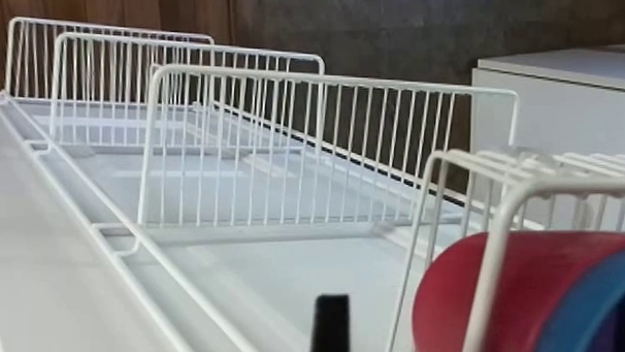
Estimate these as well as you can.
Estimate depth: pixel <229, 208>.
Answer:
~25.8 in
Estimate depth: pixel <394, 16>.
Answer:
~58.5 in
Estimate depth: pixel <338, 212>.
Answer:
~26.3 in
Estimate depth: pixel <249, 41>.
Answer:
~53.8 in
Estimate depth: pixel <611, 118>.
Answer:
~50.1 in
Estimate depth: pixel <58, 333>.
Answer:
~14.4 in
